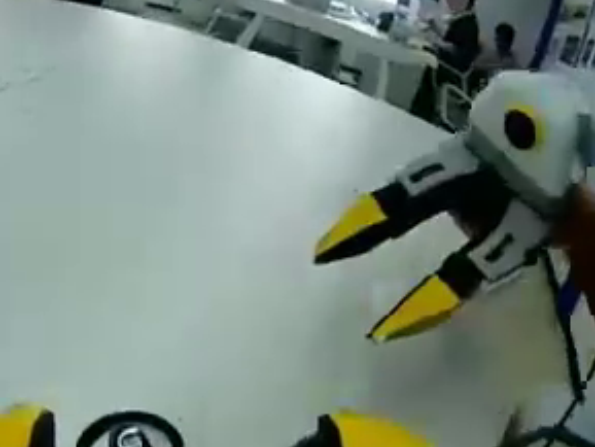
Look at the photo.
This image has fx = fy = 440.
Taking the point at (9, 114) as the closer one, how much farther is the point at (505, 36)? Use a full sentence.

Measured from the camera, the point at (505, 36) sits behind the point at (9, 114) by 322.4 centimetres.

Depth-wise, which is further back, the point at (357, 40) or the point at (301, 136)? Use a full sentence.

In terms of distance to the camera, between the point at (357, 40) and the point at (301, 136) the larger belongs to the point at (357, 40).

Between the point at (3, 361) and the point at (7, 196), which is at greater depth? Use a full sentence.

Of the point at (3, 361) and the point at (7, 196), the one sitting further away is the point at (7, 196).

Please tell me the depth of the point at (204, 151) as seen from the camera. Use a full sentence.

The estimated depth of the point at (204, 151) from the camera is 42.2 centimetres.

